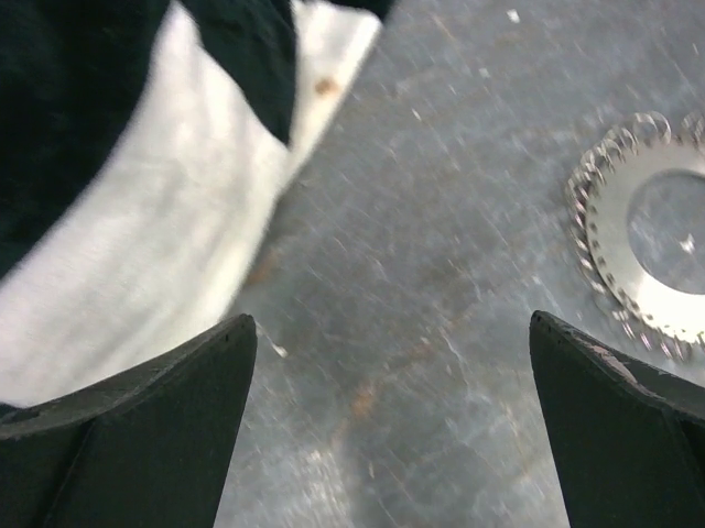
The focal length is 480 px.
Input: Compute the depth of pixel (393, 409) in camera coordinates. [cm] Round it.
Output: Roughly 27 centimetres.
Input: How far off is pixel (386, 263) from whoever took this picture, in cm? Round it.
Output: Roughly 29 centimetres.
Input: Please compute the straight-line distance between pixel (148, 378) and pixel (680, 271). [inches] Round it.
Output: Roughly 12 inches.
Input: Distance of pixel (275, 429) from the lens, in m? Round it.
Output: Roughly 0.27 metres.
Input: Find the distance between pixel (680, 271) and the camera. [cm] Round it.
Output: Roughly 28 centimetres.
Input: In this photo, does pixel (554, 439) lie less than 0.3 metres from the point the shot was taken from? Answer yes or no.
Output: Yes.
